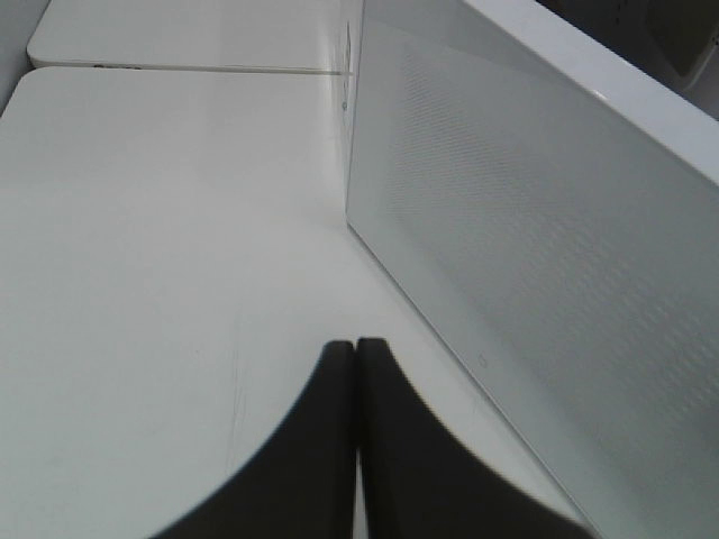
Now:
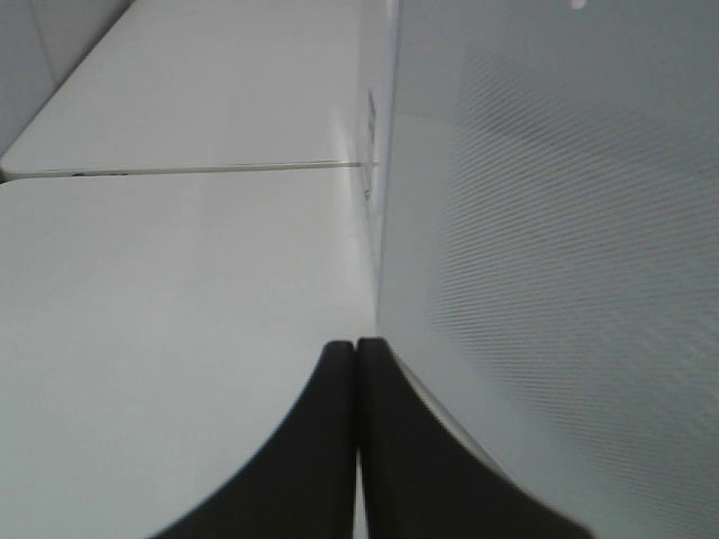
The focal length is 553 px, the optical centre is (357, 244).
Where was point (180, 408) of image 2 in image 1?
[203, 265]
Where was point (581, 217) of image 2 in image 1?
[471, 165]
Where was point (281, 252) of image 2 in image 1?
[274, 150]
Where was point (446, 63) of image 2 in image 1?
[402, 48]
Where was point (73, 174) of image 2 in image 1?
[92, 65]
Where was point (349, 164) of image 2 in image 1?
[331, 72]
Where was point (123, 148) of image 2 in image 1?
[132, 42]
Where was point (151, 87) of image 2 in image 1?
out of view
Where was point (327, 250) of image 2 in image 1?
[311, 151]
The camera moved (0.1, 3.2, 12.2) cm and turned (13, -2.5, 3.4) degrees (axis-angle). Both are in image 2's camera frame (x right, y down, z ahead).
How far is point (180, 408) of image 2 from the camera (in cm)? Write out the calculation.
Same point in image 1: (203, 265)
Lens distortion: small
With the camera's turn undone = (203, 265) rotated by (-13, 2.5, -3.4) degrees = (229, 402)
Parallax in x = 229 - 180 = 49 px
Pixels from centre = 229 - 357 = -128 px
Depth = (focal length · move right - pixels from centre · move ahead) / parallax = (553 · 0.1 - (-128) · 12.2) / 49 = (55.3 - (-1561.6)) / 49 = 1616.9 / 49 = 33.0 cm
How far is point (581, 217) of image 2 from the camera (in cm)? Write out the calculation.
Same point in image 1: (471, 165)
Lens distortion: small
With the camera's turn undone = (471, 165) rotated by (-13, 2.5, -3.4) degrees = (494, 284)
Parallax in x = 494 - 581 = -87 px
Pixels from centre = 494 - 357 = 137 px
Depth = (focal length · move right - pixels from centre · move ahead) / parallax = (553 · 0.1 - 137 · 12.2) / (-87) = (55.3 - 1671.4) / (-87) = -1616.1 / (-87) = 18.6 cm
